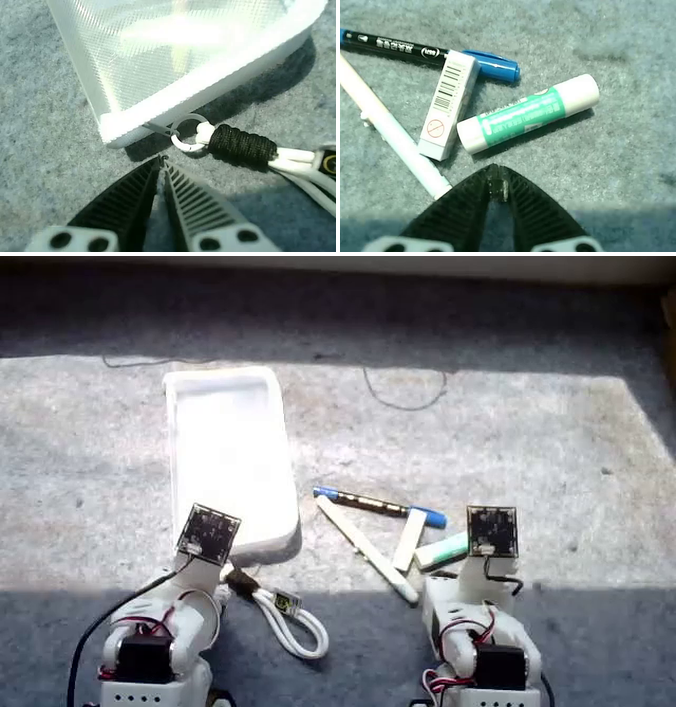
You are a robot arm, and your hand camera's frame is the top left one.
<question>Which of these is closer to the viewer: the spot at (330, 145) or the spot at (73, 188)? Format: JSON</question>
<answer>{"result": "spot at (330, 145)"}</answer>
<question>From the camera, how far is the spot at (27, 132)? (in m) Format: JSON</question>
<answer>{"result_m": 0.163}</answer>
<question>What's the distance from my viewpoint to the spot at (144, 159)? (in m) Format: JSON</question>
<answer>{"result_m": 0.142}</answer>
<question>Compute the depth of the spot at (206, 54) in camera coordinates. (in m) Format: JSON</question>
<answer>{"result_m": 0.138}</answer>
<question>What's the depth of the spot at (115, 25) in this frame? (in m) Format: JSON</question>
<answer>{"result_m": 0.155}</answer>
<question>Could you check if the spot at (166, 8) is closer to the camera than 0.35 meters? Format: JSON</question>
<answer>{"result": true}</answer>
